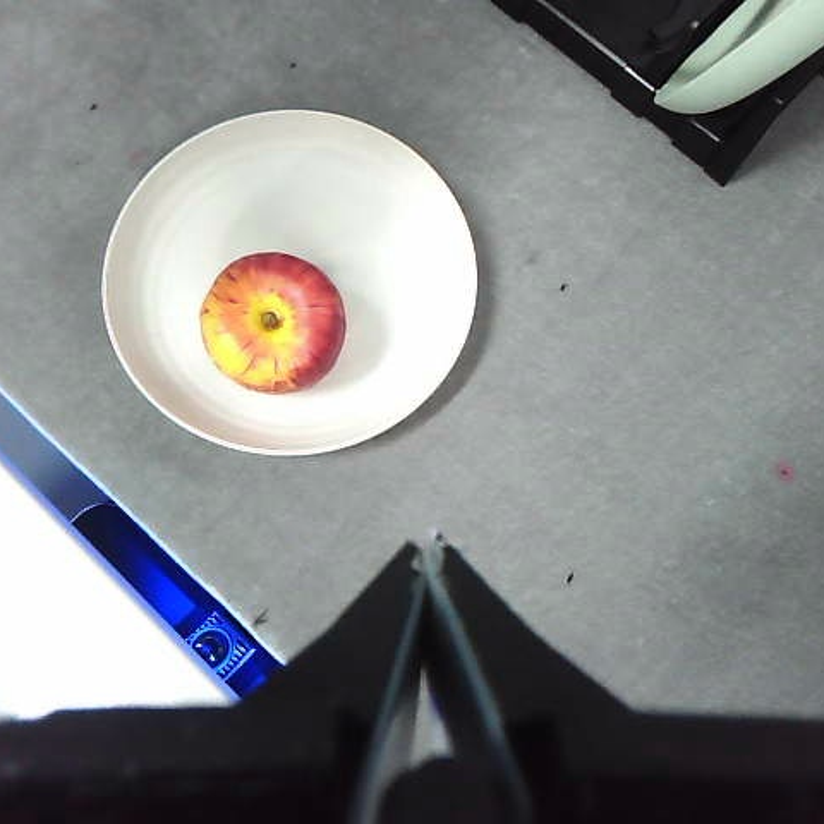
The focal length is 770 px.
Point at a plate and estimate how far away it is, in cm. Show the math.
Position in the image: (321, 187)
Opposite edges: (103, 282), (476, 282)
Span in the image = 476 - 103 = 373 px
Physical span ≈ 20.0 cm
Distance = focal length × physical span / span in the image = 770 × 20.0 / 373 = 41.3 cm
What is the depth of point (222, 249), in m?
0.441
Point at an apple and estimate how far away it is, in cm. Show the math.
Position in the image: (272, 309)
Opposite edges: (201, 322), (344, 322)
Span in the image = 344 - 201 = 143 px
Physical span ≈ 6.8 cm
Distance = focal length × physical span / span in the image = 770 × 6.8 / 143 = 36.6 cm
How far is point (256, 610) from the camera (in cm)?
39.9
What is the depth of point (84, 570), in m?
0.397
